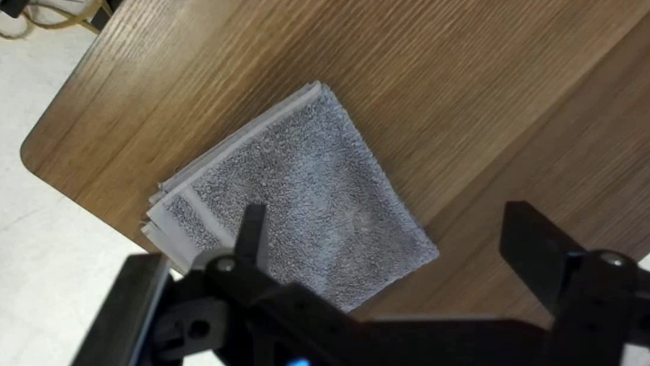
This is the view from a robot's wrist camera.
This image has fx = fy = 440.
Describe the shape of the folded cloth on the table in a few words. roughly square
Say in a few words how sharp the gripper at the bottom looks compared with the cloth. blurrier than the cloth
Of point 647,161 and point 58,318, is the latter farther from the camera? Yes.
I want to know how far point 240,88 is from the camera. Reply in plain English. The distance between the lens and point 240,88 is 31.3 centimetres.
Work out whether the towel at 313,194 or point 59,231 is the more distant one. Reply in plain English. Between the towel at 313,194 and point 59,231, the object deeper in the scene is point 59,231.
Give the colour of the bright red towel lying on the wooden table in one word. Grey
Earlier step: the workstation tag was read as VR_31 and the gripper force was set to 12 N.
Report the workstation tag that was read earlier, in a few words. VR_31
